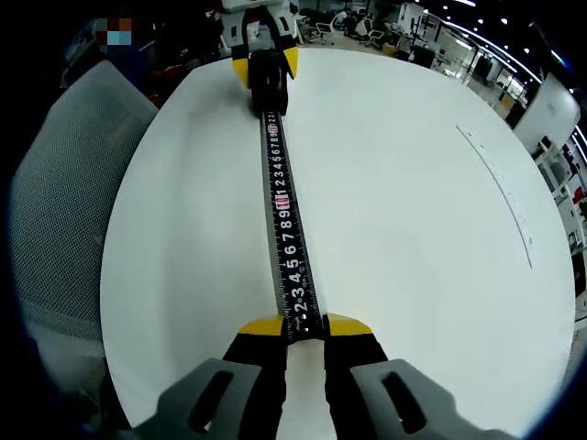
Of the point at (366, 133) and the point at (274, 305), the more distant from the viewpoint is the point at (366, 133).
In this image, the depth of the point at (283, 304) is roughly 11.2 cm.
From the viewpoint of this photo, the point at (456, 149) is 22.3 cm away.
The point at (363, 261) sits 14.8 cm from the camera.
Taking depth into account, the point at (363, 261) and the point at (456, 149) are 26.5 cm apart.
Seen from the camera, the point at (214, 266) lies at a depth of 14.5 cm.
